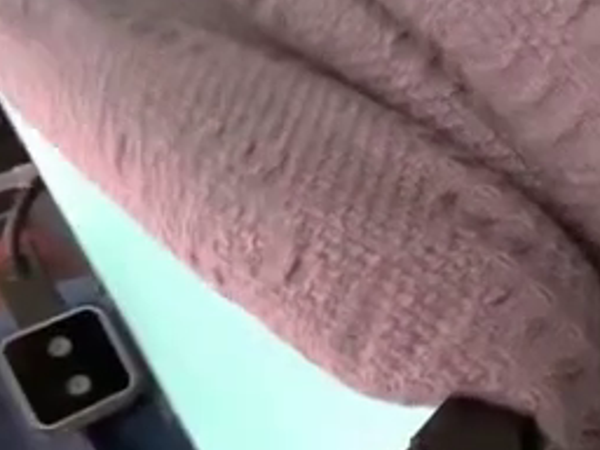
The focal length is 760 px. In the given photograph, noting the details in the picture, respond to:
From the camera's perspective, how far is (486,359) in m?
0.082

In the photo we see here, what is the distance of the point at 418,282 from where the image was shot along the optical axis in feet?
0.289

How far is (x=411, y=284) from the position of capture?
89 mm

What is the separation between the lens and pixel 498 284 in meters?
0.084

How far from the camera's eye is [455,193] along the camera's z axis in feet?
0.302

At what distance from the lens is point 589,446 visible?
75 mm

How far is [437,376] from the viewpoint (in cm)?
8.6

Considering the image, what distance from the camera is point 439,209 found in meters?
0.091

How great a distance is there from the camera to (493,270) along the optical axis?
85 millimetres
